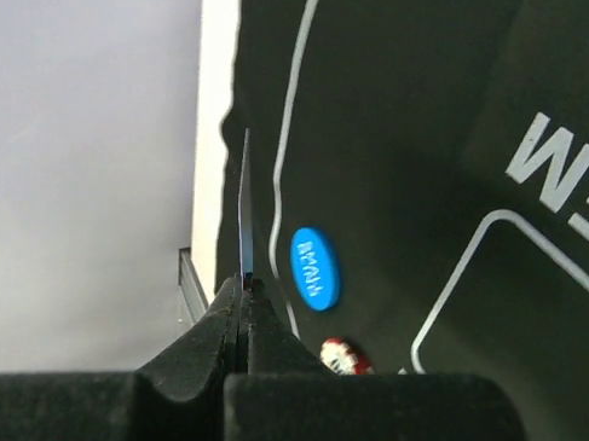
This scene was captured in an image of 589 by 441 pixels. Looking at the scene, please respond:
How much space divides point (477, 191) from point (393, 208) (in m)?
0.049

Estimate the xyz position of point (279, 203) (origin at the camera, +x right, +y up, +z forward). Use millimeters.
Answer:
(-10, 12, 325)

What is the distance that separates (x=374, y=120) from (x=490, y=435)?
19.3cm

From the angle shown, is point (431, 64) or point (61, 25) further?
point (61, 25)

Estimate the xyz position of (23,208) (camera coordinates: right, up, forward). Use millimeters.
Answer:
(-307, 14, 517)

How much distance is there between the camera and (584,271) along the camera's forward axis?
13.9 cm

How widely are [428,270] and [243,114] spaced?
0.211 metres

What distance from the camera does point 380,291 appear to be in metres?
0.234

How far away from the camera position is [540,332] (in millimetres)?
155

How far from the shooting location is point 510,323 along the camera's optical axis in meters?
0.165

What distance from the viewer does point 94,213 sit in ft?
1.855

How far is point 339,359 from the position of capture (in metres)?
0.263

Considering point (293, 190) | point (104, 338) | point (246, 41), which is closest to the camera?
point (293, 190)

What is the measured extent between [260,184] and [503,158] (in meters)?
0.215

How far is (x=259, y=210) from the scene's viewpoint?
1.190 ft

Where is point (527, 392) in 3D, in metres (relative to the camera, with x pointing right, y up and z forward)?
(0.078, -0.058, 0.163)

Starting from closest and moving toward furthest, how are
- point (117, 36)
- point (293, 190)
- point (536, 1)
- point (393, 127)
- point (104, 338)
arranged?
1. point (536, 1)
2. point (393, 127)
3. point (293, 190)
4. point (117, 36)
5. point (104, 338)

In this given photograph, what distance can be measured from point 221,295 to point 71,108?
422mm

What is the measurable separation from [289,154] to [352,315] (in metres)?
0.107

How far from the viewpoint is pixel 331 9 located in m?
0.230

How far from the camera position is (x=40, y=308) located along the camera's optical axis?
631 millimetres

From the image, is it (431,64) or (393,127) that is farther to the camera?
(393,127)
